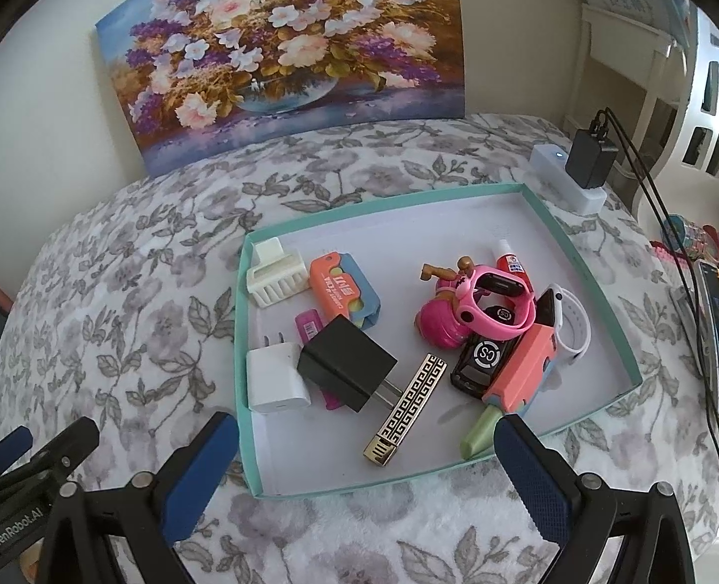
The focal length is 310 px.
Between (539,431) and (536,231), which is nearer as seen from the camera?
(539,431)

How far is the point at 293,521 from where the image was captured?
0.163 m

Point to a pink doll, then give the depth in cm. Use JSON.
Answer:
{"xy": [440, 322], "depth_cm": 19.5}

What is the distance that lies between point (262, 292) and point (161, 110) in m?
0.457

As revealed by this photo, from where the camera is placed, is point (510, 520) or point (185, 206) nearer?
point (510, 520)

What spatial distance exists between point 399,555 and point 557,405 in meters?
0.156

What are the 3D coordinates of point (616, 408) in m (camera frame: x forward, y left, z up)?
(0.171, -0.209, -0.087)

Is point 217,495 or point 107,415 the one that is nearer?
point 217,495

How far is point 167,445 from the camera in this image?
20.1cm

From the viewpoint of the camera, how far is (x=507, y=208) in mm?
298

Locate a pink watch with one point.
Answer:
(493, 297)

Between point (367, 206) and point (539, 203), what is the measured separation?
175 mm

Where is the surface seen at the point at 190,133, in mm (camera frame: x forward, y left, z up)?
(439, 300, 294)

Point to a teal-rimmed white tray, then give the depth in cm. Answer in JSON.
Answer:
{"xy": [491, 227], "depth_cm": 28.6}

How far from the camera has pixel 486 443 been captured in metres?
0.158

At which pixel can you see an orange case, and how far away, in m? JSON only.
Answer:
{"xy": [341, 290], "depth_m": 0.236}

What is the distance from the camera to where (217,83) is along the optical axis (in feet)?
1.253

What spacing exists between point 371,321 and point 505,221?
180mm

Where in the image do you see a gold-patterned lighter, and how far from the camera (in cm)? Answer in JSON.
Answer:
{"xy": [406, 406], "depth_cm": 18.1}

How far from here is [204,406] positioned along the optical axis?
0.720 feet

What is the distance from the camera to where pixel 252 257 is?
0.928 ft

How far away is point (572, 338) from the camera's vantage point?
0.210 m

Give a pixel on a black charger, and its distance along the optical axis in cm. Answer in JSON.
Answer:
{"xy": [345, 361], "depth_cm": 18.3}
